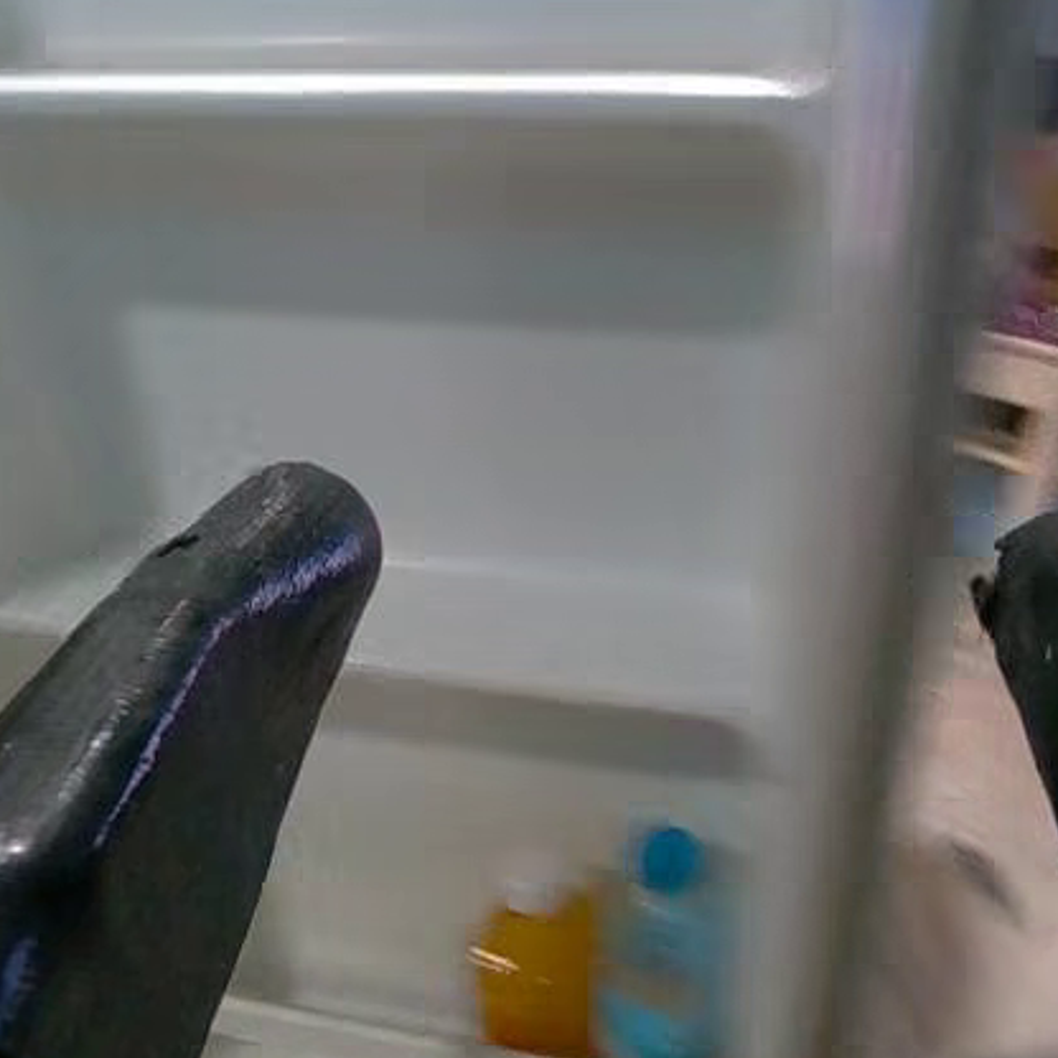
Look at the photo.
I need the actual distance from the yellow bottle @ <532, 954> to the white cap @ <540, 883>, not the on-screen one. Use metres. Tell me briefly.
As the crow flies, the yellow bottle @ <532, 954> to the white cap @ <540, 883> is 0.031 metres.

